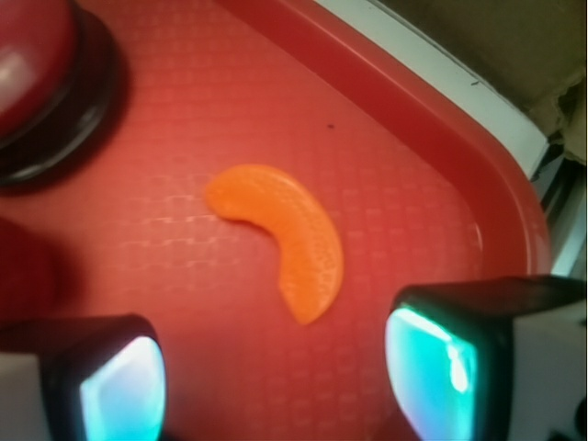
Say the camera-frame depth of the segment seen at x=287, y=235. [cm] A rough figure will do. Maybe 10 centimetres.
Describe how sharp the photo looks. Soft and slightly blurry.
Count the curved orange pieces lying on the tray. There is one curved orange piece on the tray.
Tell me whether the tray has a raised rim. Yes, it does.
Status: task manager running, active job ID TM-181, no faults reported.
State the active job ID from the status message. The active job ID is TM-181.
